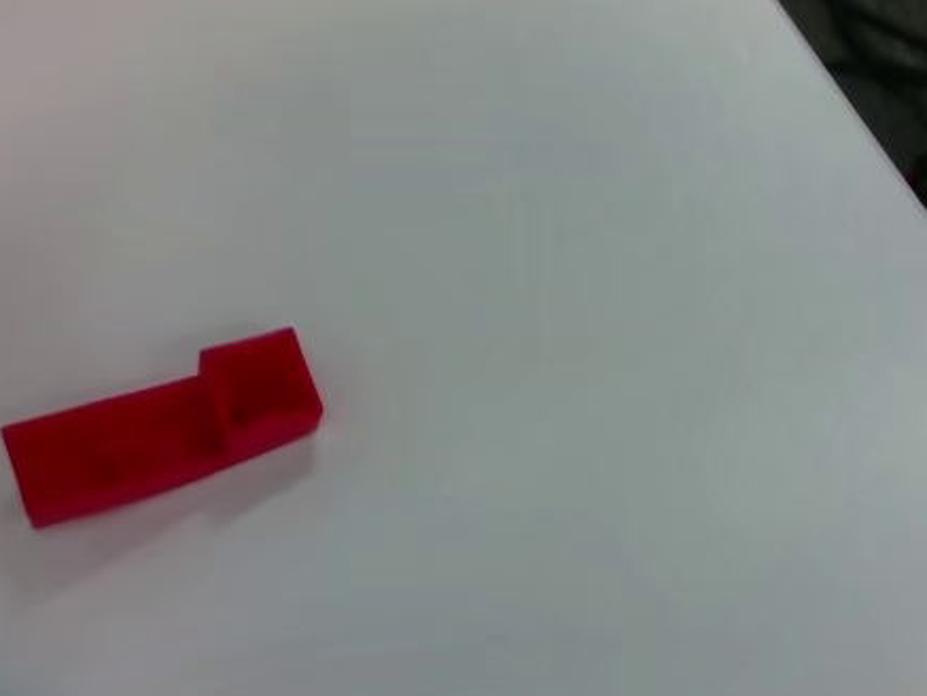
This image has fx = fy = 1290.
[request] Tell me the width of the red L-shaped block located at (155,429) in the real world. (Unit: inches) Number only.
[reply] 0.7
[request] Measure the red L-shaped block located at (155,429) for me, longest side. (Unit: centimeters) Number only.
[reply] 4.9
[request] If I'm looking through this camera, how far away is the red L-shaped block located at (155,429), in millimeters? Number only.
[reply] 209
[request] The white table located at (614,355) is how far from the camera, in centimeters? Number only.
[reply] 21.3
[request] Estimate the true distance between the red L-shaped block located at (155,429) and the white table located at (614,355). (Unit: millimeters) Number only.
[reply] 76
